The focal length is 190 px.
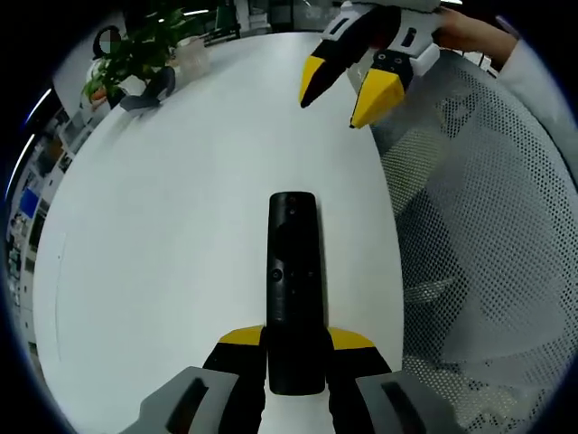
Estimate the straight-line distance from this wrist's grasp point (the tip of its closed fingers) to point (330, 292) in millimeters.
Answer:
27

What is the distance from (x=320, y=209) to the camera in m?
0.160

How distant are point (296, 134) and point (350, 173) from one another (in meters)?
0.081

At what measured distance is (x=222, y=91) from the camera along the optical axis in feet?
0.887

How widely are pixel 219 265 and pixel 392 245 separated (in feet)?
0.467

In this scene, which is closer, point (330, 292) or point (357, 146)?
point (330, 292)

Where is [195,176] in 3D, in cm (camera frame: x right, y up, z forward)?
(-11.3, 6.1, 18.0)

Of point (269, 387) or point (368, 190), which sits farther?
point (368, 190)

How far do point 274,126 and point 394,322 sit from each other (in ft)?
0.793

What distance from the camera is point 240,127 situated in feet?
0.691

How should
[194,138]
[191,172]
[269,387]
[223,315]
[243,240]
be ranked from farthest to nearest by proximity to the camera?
[194,138]
[191,172]
[243,240]
[223,315]
[269,387]

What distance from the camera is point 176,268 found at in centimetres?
14.0

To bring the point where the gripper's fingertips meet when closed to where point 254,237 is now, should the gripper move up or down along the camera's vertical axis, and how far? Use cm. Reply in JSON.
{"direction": "up", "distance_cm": 4.7}

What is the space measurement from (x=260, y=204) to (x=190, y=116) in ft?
0.798

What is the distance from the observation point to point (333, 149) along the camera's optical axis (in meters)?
0.189

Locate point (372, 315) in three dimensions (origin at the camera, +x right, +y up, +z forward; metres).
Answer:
(0.054, -0.061, 0.125)

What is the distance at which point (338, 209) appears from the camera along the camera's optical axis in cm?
16.0

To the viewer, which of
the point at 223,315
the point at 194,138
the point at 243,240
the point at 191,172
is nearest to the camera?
the point at 223,315

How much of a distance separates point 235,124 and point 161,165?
0.377 feet

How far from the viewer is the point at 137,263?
0.463 feet

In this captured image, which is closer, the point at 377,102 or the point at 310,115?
the point at 377,102

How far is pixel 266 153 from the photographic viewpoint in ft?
0.618

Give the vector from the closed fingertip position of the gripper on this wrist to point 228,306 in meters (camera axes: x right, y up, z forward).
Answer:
(-0.050, -0.004, 0.005)

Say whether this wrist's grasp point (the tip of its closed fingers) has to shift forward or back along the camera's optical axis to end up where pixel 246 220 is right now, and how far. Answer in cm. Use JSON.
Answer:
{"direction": "forward", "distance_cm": 3.3}

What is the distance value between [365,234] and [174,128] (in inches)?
12.56

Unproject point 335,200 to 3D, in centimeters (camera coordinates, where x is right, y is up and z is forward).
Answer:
(3.1, 2.8, 16.3)

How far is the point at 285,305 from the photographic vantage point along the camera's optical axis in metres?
0.109
